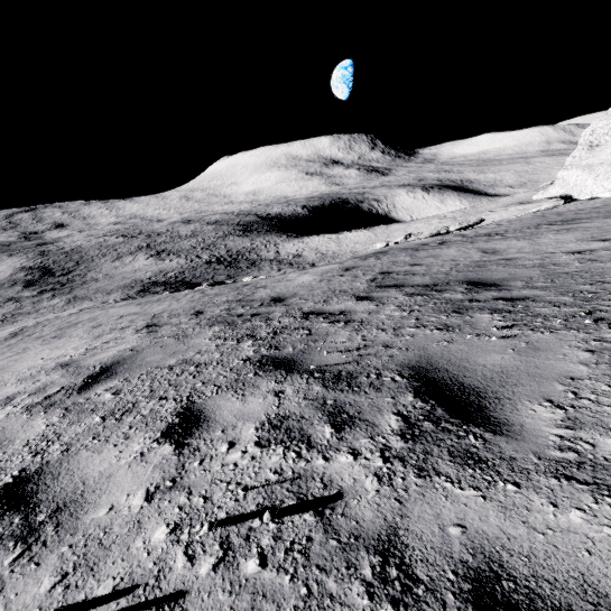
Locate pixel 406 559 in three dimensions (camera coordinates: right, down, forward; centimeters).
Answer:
(38, 95, 133)

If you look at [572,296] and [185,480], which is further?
[572,296]

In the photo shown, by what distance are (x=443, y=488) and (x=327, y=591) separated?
26.6 inches

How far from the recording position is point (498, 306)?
4308mm

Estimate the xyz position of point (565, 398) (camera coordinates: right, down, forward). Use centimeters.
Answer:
(155, 55, 209)

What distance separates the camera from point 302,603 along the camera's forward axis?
1.26 m

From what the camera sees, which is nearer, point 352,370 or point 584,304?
point 352,370

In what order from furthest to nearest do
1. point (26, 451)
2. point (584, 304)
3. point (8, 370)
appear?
point (8, 370) → point (584, 304) → point (26, 451)

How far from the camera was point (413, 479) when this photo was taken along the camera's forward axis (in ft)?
5.66

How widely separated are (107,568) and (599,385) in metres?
2.80

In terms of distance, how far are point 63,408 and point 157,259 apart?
66.6 meters

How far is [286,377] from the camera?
3.29m

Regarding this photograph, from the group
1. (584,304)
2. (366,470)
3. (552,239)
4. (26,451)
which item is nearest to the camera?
(366,470)

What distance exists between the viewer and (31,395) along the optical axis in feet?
14.5

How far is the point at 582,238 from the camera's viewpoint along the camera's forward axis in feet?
27.7

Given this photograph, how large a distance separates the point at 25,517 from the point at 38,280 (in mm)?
68874

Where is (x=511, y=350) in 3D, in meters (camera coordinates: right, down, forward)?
(1.70, 0.37, 2.91)

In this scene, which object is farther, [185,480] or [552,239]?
[552,239]

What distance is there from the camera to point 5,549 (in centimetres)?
186

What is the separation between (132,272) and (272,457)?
5983cm

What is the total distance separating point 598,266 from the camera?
567 centimetres

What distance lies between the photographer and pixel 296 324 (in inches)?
208

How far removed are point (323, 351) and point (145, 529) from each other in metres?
2.34
